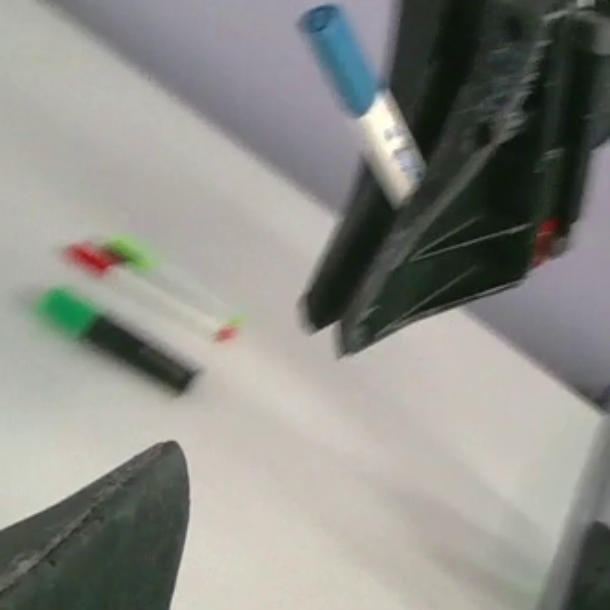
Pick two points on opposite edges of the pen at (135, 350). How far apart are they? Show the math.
Real span ~ 10.5 cm
Opposite edges: (43, 297), (191, 383)
Apparent span = sqrt((191 - 43)**2 + (383 - 297)**2) = 171 px
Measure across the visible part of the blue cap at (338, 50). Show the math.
Real span ~ 3.0 cm
Opposite edges: (315, 7), (369, 108)
Apparent span = sqrt((369 - 315)**2 + (108 - 7)**2) = 115 px
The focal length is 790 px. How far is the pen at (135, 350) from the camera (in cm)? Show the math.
Distance from the camera = focal length * real span / apparent span = 790 * 10.5 / 171 = 48.5 cm
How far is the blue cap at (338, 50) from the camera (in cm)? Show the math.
Distance from the camera = focal length * real span / apparent span = 790 * 3.0 / 115 = 20.6 cm
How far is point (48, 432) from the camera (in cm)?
44.2
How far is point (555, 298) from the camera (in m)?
0.773
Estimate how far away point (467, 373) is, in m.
0.684
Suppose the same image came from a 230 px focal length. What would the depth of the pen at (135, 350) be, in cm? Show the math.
Distance from the camera = focal length * real span / apparent span = 230 * 10.5 / 171 = 14.1 cm
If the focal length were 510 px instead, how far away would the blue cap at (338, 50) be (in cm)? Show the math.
Distance from the camera = focal length * real span / apparent span = 510 * 3.0 / 115 = 13.3 cm
